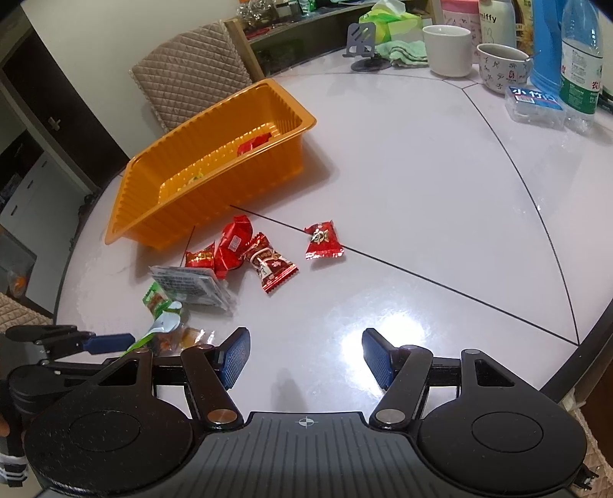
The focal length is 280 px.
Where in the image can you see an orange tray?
[134, 215]

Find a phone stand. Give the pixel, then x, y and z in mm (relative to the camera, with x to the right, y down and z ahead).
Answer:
(362, 48), at (104, -402, 412)

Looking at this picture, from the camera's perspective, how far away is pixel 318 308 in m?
0.230

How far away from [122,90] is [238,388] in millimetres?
1475

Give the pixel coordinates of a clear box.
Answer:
(535, 107)

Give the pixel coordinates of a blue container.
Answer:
(546, 42)

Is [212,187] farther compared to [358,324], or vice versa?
[212,187]

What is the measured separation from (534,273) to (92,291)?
0.552 meters

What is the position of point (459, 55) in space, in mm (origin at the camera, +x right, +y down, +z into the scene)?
(246, -336, 317)

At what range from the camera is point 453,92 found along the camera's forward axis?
0.340m

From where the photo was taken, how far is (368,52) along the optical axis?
0.410 m

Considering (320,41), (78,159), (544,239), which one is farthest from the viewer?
(78,159)

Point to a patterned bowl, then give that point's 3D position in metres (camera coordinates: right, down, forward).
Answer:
(502,65), at (0.277, -0.282, 0.257)

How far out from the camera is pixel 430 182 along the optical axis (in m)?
0.261

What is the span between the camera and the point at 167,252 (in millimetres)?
333

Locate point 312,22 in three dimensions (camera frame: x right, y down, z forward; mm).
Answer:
(28, -1243, 1074)

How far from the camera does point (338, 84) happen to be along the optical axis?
0.444m

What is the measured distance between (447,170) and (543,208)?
111 millimetres

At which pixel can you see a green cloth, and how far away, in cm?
(406, 52), 40.0 cm

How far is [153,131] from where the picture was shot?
1224 mm

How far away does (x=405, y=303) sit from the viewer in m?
0.209

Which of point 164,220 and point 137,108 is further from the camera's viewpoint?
point 137,108

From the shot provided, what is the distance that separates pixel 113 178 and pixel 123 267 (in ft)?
1.265
